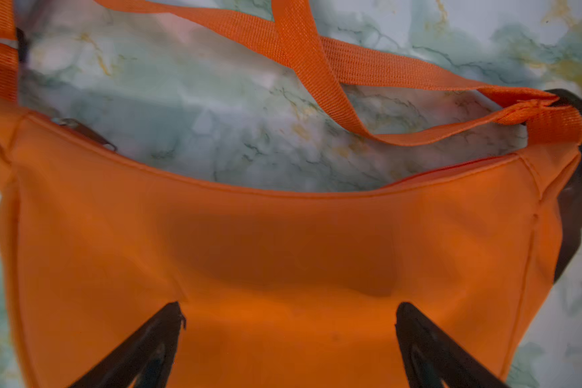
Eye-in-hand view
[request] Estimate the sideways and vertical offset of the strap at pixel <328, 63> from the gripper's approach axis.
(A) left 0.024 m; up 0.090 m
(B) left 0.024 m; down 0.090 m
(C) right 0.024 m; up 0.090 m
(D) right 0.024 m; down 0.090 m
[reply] (C) right 0.024 m; up 0.090 m
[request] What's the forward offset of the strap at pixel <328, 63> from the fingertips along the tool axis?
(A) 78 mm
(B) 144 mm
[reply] (A) 78 mm
